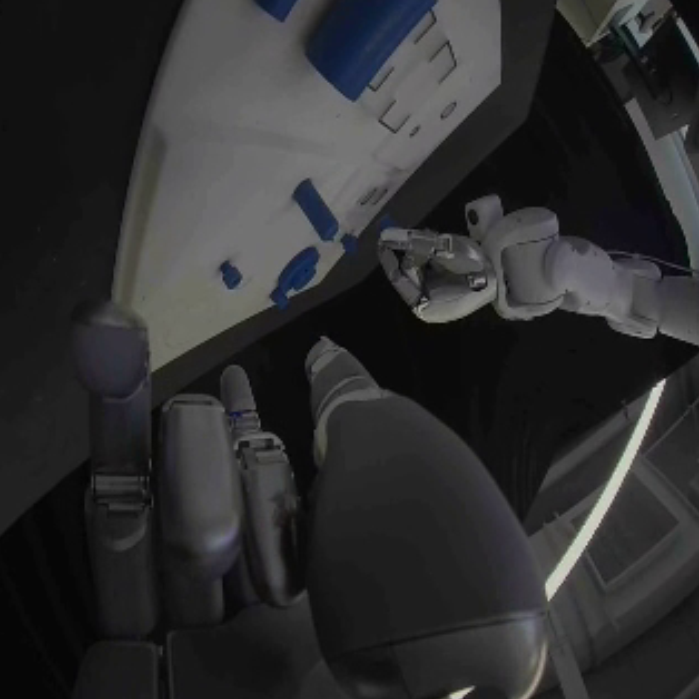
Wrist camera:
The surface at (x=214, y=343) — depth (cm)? The depth is 37.4 centimeters.
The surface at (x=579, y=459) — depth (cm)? The depth is 211.5 centimeters.
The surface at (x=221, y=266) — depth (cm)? The depth is 20.5 centimeters.
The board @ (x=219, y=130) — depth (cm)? The depth is 12.8 centimeters.
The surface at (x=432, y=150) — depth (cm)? The depth is 36.9 centimeters.
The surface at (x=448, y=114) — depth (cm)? The depth is 28.9 centimeters.
